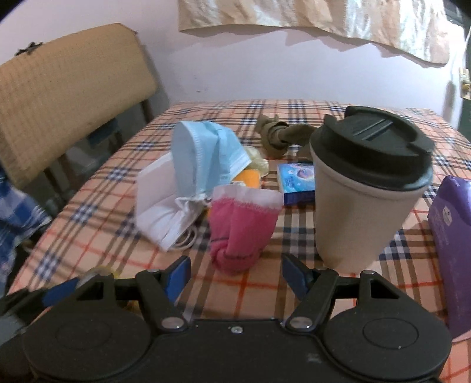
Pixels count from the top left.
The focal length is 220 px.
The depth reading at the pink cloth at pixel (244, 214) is seventeen centimetres.
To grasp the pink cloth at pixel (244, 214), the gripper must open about five centimetres.
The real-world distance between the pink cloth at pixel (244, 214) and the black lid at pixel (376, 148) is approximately eleven centimetres.
